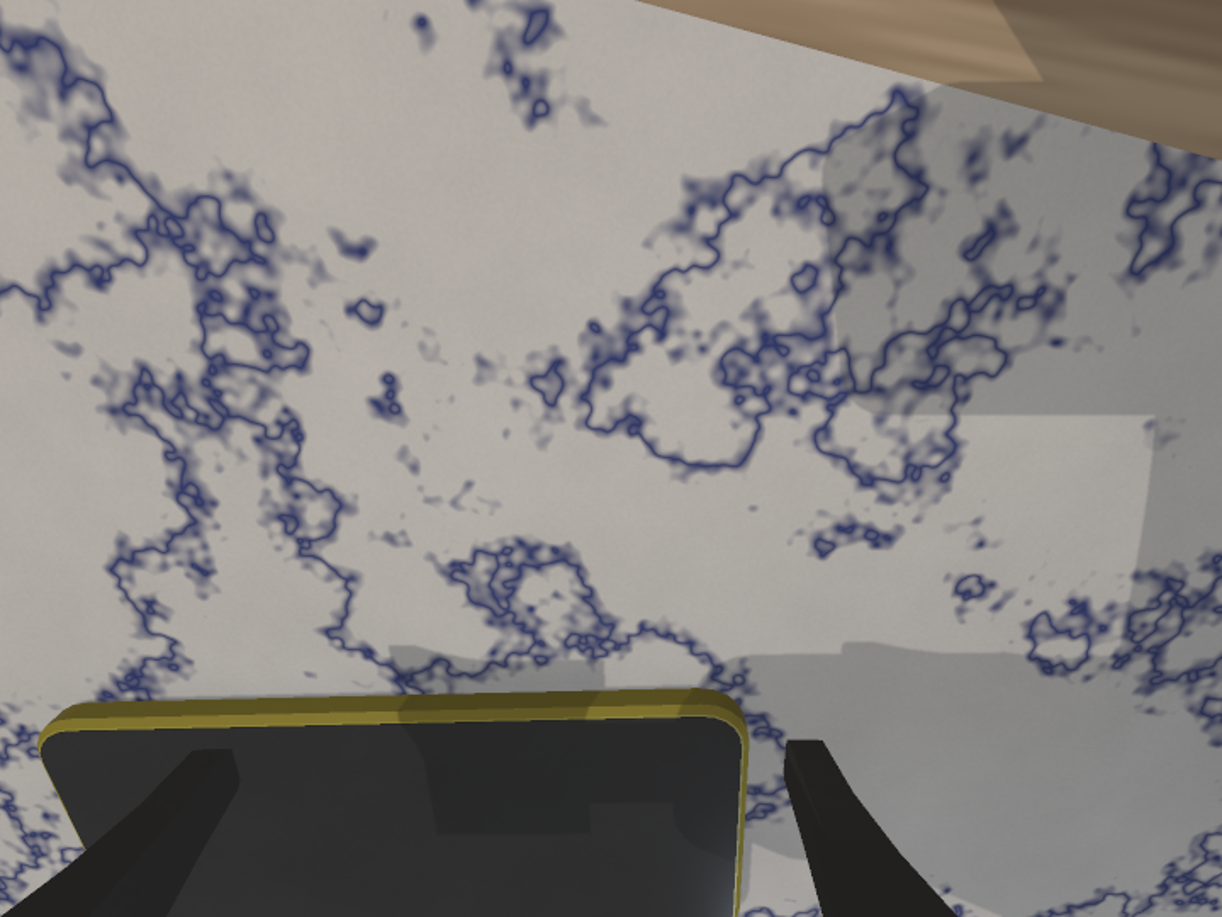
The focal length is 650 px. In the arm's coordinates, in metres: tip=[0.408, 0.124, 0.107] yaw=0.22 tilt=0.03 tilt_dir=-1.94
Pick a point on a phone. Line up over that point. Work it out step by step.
Phone: pixel (435, 800)
Going straight down, the gripper lands at: (536, 620)
Offset right in the picture ≈ -0.025 m
Offset up in the picture ≈ -0.044 m
Picture right, in the arm's axes = (cos(yaw), sin(yaw)) = (cos(0.22), sin(0.22)) = (0.976, 0.218)
Picture up, in the arm's axes = (-sin(yaw), cos(yaw)) = (-0.218, 0.976)
Move = offset right × picture right + offset up × picture up = -0.025 × (0.976, 0.218) + (-0.044) × (-0.218, 0.976) = (-0.015, -0.048) m
New position = tip + move = (0.408, 0.124) + (-0.015, -0.048) = (0.393, 0.076) m
Length of the move = √((-0.015)² + (-0.048)²) = 0.050 m
Already lined up (within 0.02 m)? 0.050 ≥ 0.02, so no
